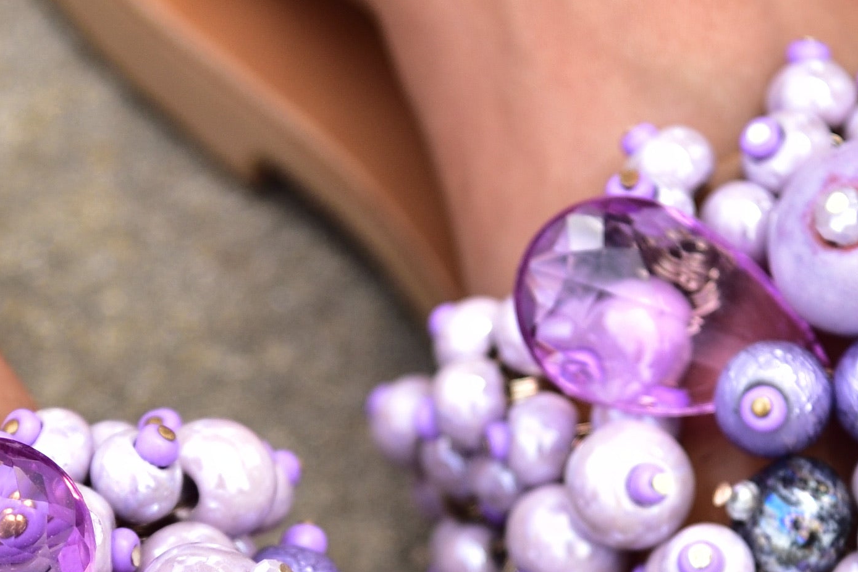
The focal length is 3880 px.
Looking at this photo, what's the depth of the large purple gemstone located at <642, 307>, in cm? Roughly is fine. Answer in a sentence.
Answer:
The z-distance from the camera to the large purple gemstone located at <642, 307> is 40 centimeters.
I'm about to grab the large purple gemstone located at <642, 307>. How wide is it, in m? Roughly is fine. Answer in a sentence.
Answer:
A grasp on the large purple gemstone located at <642, 307> requires a jaw opening of about 0.02 meters.
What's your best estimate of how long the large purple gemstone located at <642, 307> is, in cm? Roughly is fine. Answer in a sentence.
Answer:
The object referred to as the large purple gemstone located at <642, 307> is roughly 3 centimeters long.
